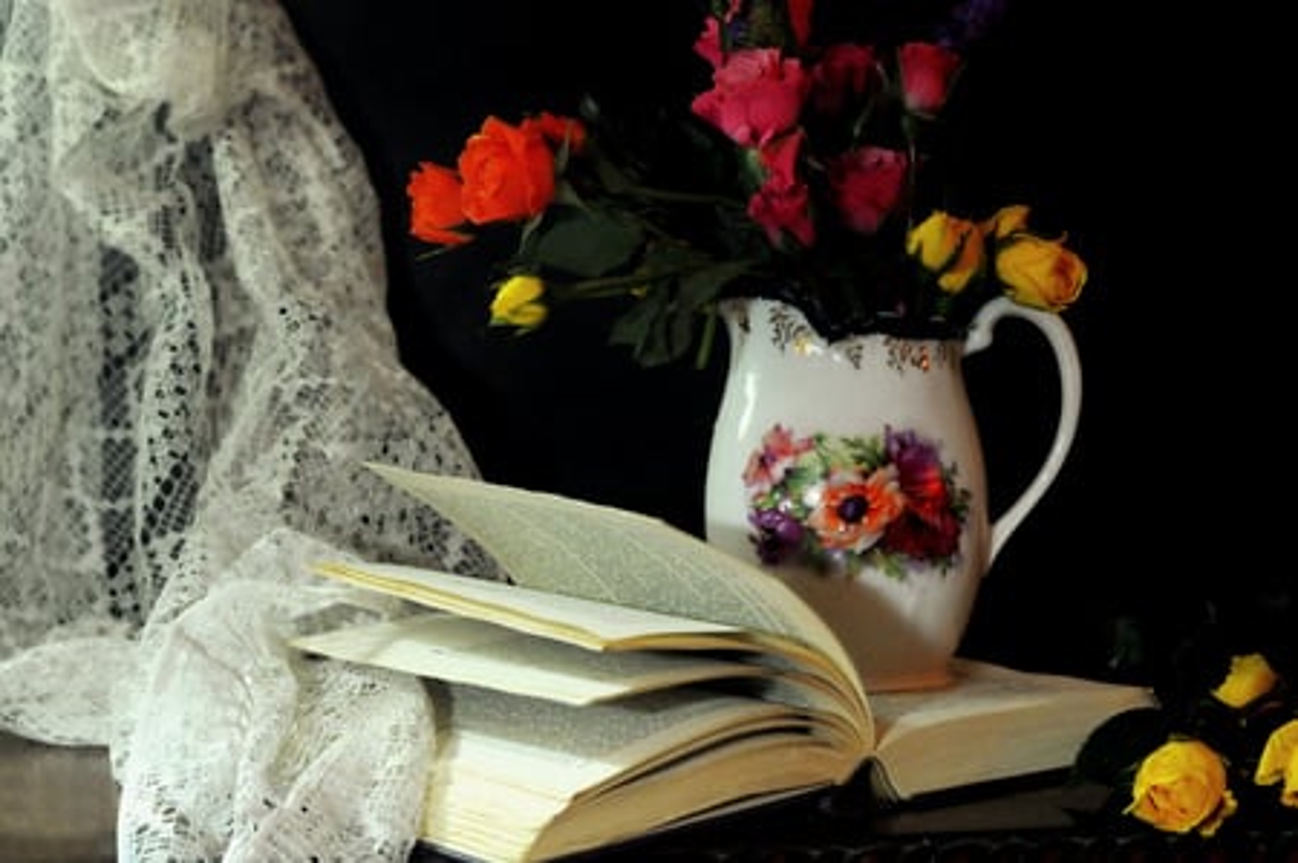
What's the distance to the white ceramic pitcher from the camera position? Its depth is about 94.7 cm.
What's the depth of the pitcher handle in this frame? I'd estimate 100.5 cm.
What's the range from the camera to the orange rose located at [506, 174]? The orange rose located at [506, 174] sits about 93.3 cm away.
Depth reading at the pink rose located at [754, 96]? About 93.9 cm from the camera.
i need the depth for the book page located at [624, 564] That's 88.6 cm.
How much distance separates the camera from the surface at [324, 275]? Depth: 109.5 cm.
